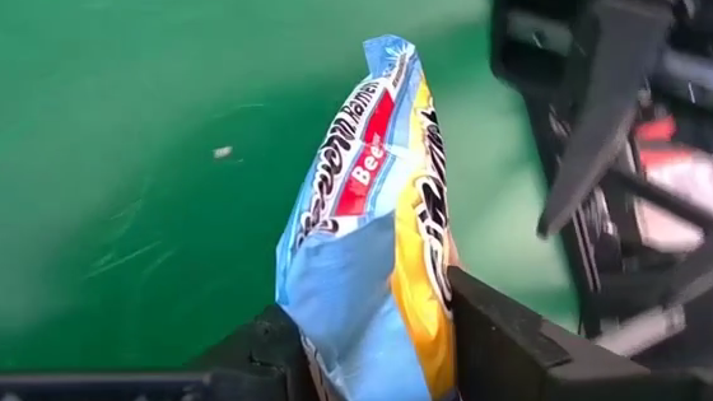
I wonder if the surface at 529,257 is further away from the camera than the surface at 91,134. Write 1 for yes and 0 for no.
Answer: 1
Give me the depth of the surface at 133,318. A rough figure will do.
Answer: 0.10 metres
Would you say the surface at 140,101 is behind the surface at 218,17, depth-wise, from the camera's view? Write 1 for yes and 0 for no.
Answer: 0
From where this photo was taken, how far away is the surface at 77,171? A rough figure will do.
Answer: 0.09 metres
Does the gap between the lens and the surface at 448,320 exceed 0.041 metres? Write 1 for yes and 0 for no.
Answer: 1
